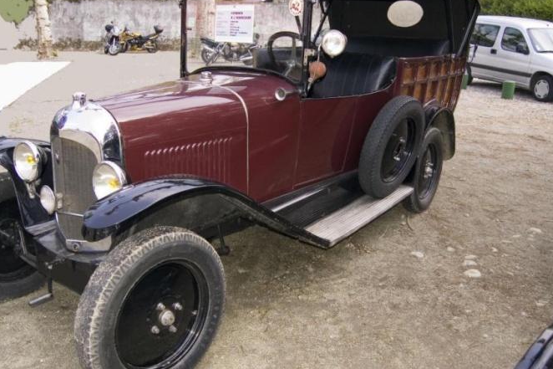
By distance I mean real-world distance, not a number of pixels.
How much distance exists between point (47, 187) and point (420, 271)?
2.53 meters

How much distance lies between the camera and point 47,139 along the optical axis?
637 cm

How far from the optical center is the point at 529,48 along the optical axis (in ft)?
36.4

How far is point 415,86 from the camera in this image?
428 cm

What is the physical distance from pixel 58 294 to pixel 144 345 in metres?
1.10

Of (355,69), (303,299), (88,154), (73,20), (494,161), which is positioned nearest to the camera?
(88,154)

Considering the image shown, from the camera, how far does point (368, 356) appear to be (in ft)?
8.97

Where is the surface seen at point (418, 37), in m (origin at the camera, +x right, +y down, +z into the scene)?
(1.38, -1.44, 4.97)

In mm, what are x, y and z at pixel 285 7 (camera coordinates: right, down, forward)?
(57, -1153, 3293)

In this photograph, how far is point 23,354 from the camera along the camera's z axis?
2647 millimetres

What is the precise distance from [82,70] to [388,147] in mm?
10608

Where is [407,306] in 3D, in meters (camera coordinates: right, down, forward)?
(0.82, 0.76, 3.21)

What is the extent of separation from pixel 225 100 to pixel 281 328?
1.36m

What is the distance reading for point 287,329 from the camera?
9.63 feet

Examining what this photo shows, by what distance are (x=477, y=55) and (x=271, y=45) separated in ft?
33.4

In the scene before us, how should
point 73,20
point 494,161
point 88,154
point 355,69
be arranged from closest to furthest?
1. point 88,154
2. point 355,69
3. point 494,161
4. point 73,20

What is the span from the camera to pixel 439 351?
110 inches

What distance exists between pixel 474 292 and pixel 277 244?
4.74ft

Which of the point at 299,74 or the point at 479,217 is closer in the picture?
the point at 299,74

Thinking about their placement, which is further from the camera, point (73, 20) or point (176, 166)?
point (73, 20)

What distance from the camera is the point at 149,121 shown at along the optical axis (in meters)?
2.62

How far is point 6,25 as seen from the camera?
18967 mm

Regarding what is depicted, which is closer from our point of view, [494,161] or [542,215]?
[542,215]
